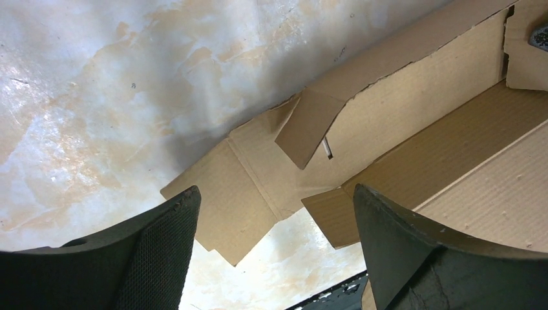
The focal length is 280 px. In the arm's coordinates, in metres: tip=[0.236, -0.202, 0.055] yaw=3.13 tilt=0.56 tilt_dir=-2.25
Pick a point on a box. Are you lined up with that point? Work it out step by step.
Box: at (379, 98)
Spot straight below the gripper: (256, 160)
Gap right in the picture: about 0.092 m
Gap up in the picture: about 0.033 m
Picture right, in the arm's axes = (cos(yaw), sin(yaw)) = (cos(3.13), sin(3.13)) = (-1.000, 0.012)
Picture up, in the arm's axes = (-sin(yaw), cos(yaw)) = (-0.012, -1.000)
Move = gap right * picture right + gap up * picture up = 0.092 * (-1.000, 0.012) + 0.033 * (-0.012, -1.000) = (-0.092, -0.032) m
Goal = tip + move = (0.236, -0.202) + (-0.092, -0.032) = (0.144, -0.234) m
Distance to move = sqrt((-0.092)^2 + (-0.032)^2) = 0.097 m
Lined up (within 0.02 m)? 0.097 >= 0.02, so no
